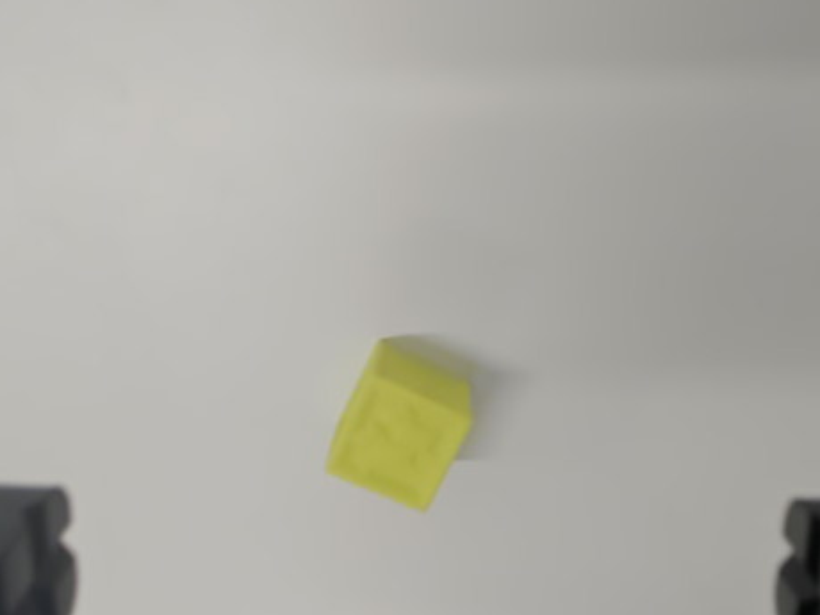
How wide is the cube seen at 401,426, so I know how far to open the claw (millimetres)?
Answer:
Roughly 56 mm.
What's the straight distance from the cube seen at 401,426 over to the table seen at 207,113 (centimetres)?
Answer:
Around 18 cm.
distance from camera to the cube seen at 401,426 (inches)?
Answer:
I'd say 17 in.
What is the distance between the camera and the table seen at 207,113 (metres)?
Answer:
Estimated at 0.44 m.
